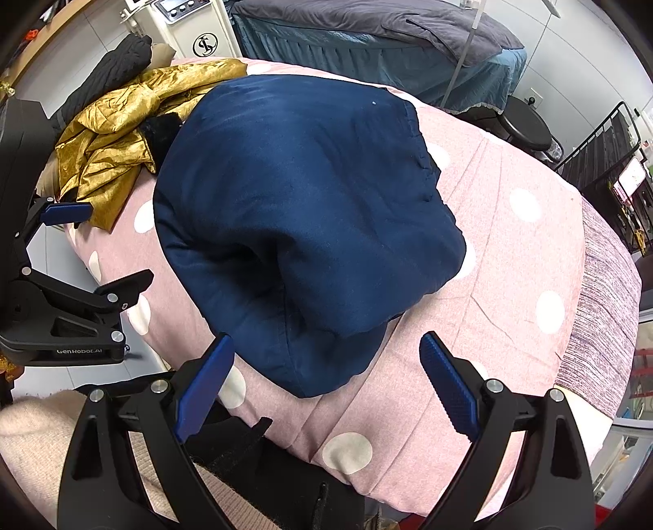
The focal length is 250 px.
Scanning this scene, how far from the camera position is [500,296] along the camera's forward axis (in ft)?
0.96

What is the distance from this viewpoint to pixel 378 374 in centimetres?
28.4

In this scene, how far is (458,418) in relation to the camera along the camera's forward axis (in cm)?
6.9

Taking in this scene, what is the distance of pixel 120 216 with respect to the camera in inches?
15.32

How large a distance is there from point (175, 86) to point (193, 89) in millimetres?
50

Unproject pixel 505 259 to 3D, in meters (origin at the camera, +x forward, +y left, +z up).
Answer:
(0.308, -0.274, 0.007)

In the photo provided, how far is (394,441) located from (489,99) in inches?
42.40

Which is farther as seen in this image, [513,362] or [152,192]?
[152,192]

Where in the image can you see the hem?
(323, 379)

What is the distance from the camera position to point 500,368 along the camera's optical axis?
264 millimetres

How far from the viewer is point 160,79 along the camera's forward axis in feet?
1.25

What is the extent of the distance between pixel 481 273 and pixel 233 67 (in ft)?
2.21

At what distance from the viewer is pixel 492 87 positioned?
571 millimetres

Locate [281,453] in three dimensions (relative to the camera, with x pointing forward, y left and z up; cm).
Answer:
(26.5, 6.0, -25.7)

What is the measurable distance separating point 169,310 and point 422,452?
417 millimetres

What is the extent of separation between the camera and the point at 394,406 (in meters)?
0.27

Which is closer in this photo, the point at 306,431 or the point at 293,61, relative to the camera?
the point at 306,431

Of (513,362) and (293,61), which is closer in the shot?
(513,362)
